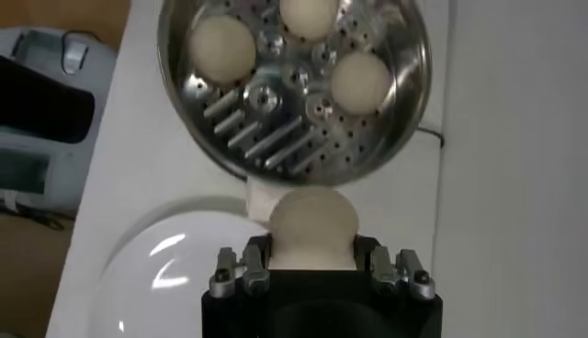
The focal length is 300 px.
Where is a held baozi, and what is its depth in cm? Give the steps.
Location: (310, 227)
Edge pixels: (269, 228), (358, 228)
Apparent span = 358 − 269 = 89 px
Physical span ≈ 6.8 cm
Distance = focal length × physical span / apparent span = 300 × 6.8 / 89 = 22.9 cm
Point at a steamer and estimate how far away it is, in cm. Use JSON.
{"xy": [404, 119], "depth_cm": 34.8}
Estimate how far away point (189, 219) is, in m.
0.458
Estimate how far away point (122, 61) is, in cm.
49.6
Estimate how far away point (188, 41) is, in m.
0.357
